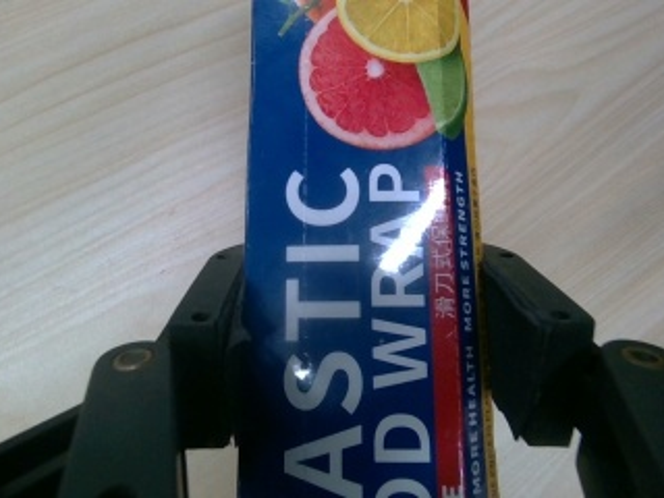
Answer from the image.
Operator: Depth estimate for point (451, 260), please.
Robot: ~3.1 inches
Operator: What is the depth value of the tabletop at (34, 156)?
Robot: ~7.8 inches
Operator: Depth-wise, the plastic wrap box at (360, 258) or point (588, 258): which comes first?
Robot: the plastic wrap box at (360, 258)
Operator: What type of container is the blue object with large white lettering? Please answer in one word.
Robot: Box
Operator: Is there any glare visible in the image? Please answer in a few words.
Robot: Yes, bright glare on the packaging.
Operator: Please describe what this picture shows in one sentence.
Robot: A black gripper is positioned around a blue box of plastic food wrap decorated with citrus fruit, above a pale wood-grain surface.
